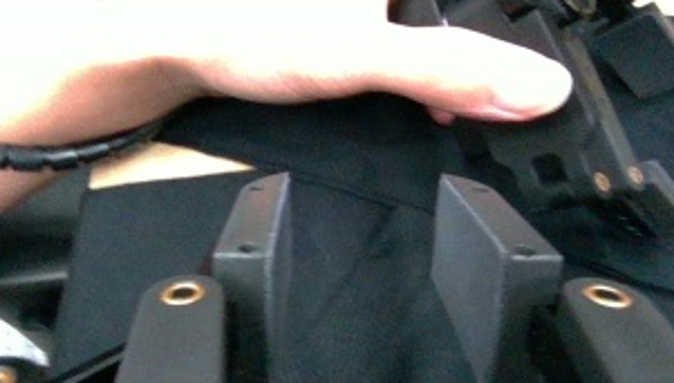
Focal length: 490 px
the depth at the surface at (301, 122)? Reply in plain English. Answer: I'd estimate 8.6 inches.
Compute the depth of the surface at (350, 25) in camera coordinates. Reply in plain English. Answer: Maybe 5.8 inches.
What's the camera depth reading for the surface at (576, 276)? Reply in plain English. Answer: It's about 7.0 inches away.
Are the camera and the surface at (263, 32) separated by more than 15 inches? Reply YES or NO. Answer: NO
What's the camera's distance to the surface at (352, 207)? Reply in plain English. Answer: Around 7.8 inches.
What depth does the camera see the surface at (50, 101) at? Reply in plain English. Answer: Its depth is about 7.1 inches.
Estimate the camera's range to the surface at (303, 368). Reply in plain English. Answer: 6.5 inches, roughly.
